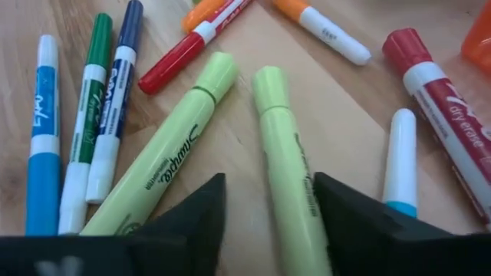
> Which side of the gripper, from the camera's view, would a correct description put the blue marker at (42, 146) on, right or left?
left
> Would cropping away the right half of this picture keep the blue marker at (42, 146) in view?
yes
